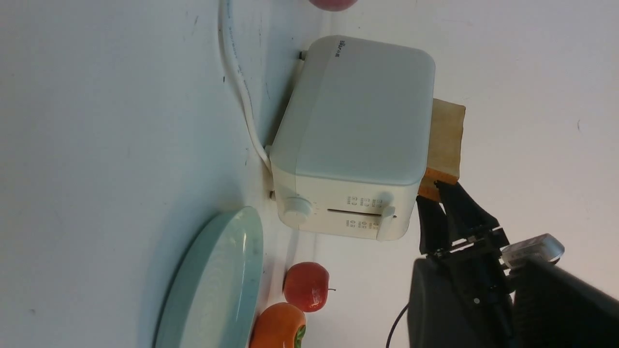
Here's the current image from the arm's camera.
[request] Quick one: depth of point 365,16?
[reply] 28.9 inches
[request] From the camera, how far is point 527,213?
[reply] 31.0 inches
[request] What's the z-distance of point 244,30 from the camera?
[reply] 12.7 inches
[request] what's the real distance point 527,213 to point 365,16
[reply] 17.8 inches
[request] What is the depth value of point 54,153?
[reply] 6.1 inches
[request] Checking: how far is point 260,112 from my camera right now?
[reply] 16.1 inches
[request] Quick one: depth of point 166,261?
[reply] 10.5 inches
